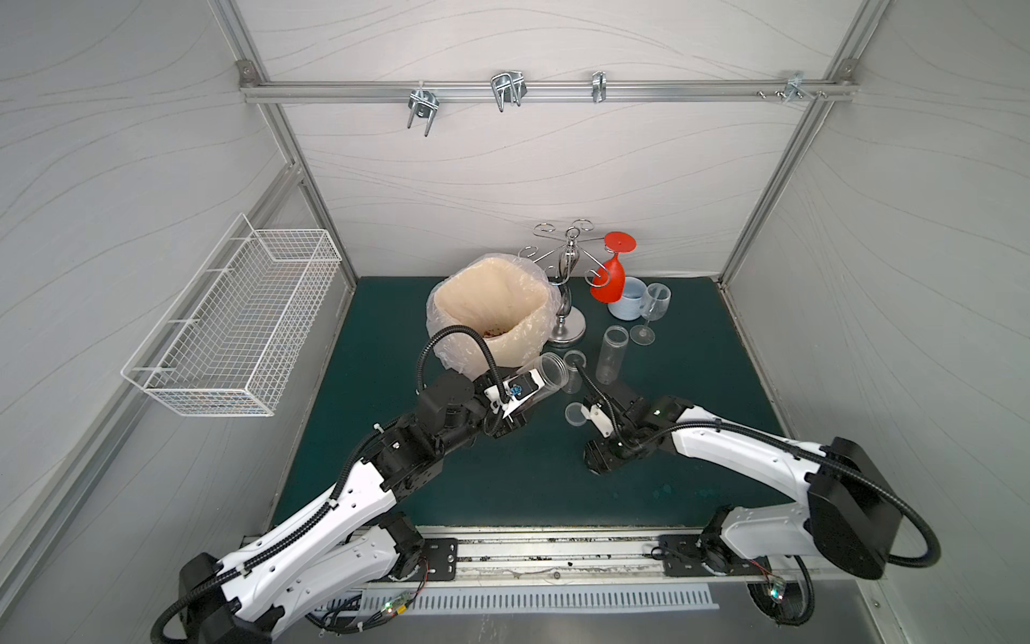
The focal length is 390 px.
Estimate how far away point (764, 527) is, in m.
0.562
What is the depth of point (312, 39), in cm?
77.1
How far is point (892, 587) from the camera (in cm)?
73.0
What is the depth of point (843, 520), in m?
0.413
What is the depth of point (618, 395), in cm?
67.4
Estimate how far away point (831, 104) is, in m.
0.849
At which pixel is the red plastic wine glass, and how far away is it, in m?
(603, 289), 1.028 m
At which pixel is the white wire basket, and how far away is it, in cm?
(234, 340), 69.9 cm
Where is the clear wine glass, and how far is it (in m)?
(655, 304), 0.996 m
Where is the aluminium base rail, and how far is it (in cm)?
(609, 557), 76.6 cm
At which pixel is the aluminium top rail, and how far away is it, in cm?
(250, 91), 78.7 cm
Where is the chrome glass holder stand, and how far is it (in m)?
(569, 327), 1.125 m
